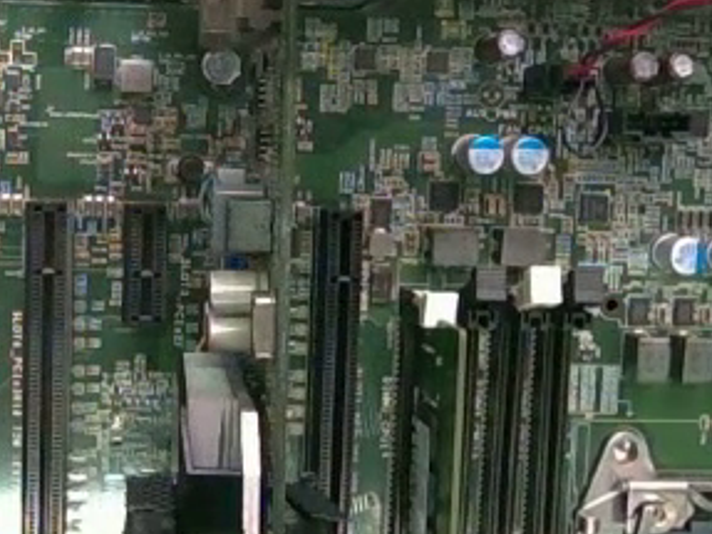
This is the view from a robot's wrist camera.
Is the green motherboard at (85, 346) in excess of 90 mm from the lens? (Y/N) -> Y
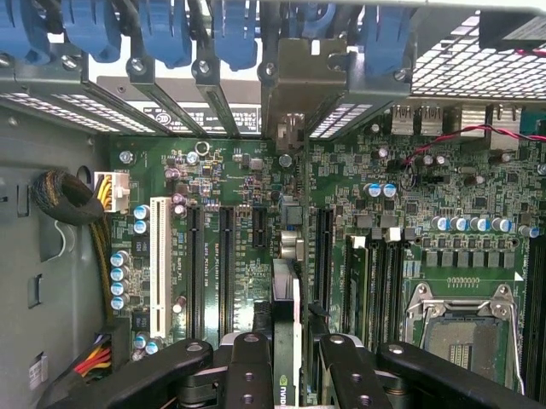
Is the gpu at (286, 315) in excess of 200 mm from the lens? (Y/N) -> N
